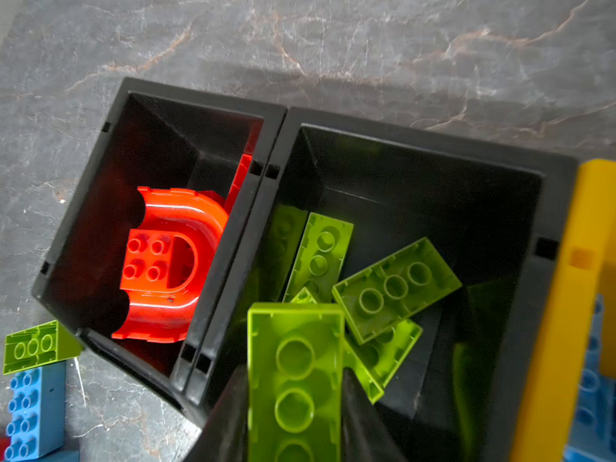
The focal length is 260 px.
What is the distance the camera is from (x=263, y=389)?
2.88 inches

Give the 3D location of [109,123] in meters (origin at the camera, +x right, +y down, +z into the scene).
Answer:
(-0.127, -0.064, 0.158)

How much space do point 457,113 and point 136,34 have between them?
34.9 cm

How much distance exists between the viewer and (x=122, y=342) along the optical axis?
0.556 ft

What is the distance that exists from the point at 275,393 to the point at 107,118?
184mm

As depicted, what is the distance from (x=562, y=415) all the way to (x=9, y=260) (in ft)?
1.486

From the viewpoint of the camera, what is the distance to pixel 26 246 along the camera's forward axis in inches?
10.54

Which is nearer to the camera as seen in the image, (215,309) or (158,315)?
(215,309)

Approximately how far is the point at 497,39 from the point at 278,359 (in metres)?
0.252

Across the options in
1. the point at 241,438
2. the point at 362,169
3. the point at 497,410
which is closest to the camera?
the point at 241,438

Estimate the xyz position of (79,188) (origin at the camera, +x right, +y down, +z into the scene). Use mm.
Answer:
(-143, -25, 154)

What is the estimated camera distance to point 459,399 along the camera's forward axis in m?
0.113

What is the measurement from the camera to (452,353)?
0.138 metres

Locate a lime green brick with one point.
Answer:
(295, 372)

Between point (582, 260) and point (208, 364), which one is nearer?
point (582, 260)

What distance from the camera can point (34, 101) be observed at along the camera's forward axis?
0.314 meters

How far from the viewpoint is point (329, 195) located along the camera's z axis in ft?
0.642

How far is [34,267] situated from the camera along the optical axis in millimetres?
259
